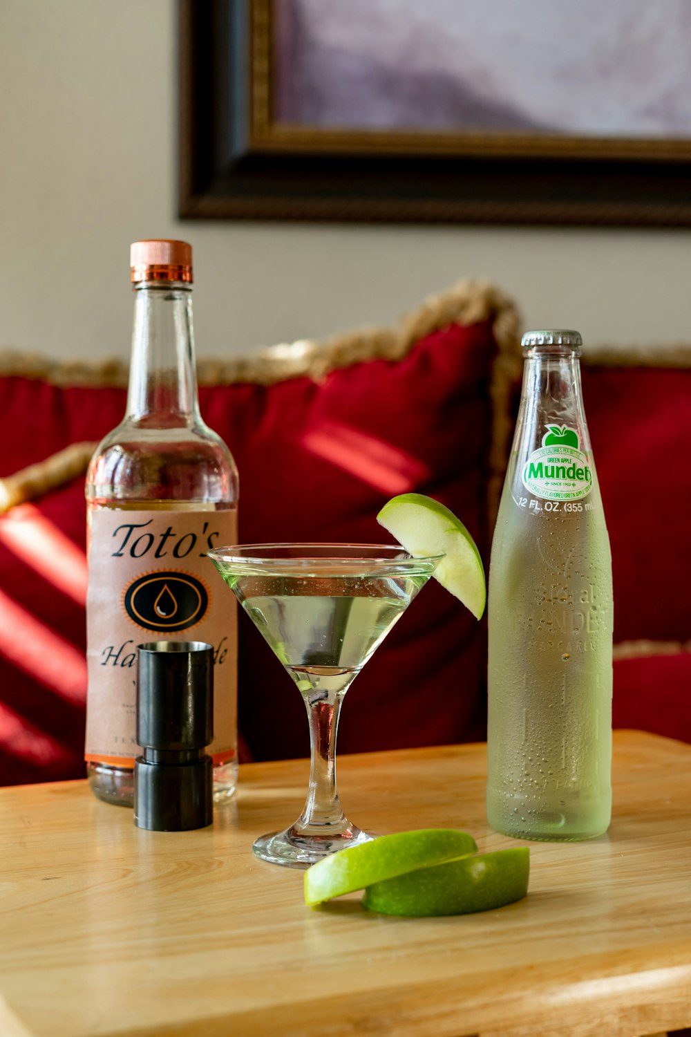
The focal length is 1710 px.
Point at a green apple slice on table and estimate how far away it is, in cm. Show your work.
Pixel: (383, 860)
Opposite edges: (305, 885), (468, 835)
Size in pixels = √((468 − 305)² + (885 − 835)²) = 170 px
Real size ≈ 7.2 cm
Distance = focal length × real size / size in pixels = 1710 × 7.2 / 170 = 72.4 cm
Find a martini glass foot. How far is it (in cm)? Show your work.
Pixel: (306, 845)
Opposite edges: (253, 852), (376, 837)
Size in pixels = √((376 − 253)² + (852 − 837)²) = 124 px
Real size ≈ 5.8 cm
Distance = focal length × real size / size in pixels = 1710 × 5.8 / 124 = 80.0 cm
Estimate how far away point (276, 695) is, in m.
1.18
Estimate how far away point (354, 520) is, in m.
1.21
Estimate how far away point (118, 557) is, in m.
0.89
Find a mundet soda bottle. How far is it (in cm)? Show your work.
Pixel: (549, 613)
Opposite edges: (549, 837), (553, 331)
Size in pixels = √((553 − 549)² + (837 − 331)²) = 506 px
Real size ≈ 24.5 cm
Distance = focal length × real size / size in pixels = 1710 × 24.5 / 506 = 82.8 cm
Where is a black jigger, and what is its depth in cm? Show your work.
Pixel: (174, 736)
Opposite edges: (172, 829), (174, 641)
Size in pixels = √((174 − 172)² + (829 − 641)²) = 188 px
Real size ≈ 9.3 cm
Distance = focal length × real size / size in pixels = 1710 × 9.3 / 188 = 84.6 cm
